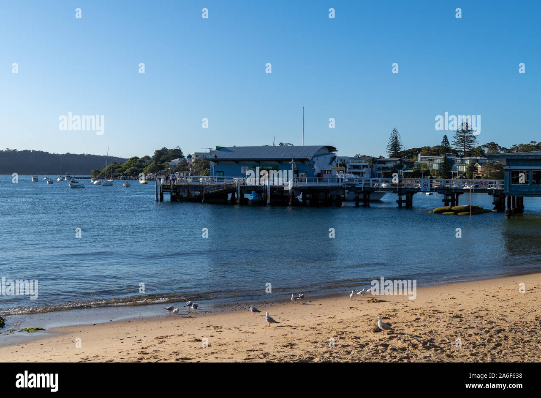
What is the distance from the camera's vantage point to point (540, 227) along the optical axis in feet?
121

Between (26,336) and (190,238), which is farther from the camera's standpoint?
(190,238)

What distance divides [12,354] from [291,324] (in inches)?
251

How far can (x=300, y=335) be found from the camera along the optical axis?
9.59 meters

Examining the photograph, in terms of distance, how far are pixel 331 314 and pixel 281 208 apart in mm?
42488

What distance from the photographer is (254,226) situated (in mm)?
37656

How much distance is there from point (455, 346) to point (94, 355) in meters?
7.09

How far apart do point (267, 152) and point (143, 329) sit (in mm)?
53471

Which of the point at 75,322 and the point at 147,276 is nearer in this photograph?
the point at 75,322

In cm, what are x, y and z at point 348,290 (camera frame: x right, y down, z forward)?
(297, 347, 1614)

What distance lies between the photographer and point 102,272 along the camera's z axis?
19.1m

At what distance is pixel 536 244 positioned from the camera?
2813 centimetres

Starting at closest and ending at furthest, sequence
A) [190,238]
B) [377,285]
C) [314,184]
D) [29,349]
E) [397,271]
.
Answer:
[29,349]
[377,285]
[397,271]
[190,238]
[314,184]

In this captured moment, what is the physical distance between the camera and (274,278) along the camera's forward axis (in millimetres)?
18258

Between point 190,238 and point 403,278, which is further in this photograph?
point 190,238

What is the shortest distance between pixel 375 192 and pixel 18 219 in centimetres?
4710

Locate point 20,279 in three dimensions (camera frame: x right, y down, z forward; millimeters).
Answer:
(-10289, 3315, 17424)

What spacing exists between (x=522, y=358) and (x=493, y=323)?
2636 mm

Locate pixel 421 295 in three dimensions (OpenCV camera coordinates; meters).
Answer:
(5.29, 3.36, 14.84)

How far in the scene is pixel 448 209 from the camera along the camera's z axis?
50.2 m

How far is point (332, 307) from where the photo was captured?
43.5ft

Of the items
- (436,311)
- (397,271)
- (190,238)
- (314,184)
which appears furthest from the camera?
(314,184)

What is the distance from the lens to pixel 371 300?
13.9 m
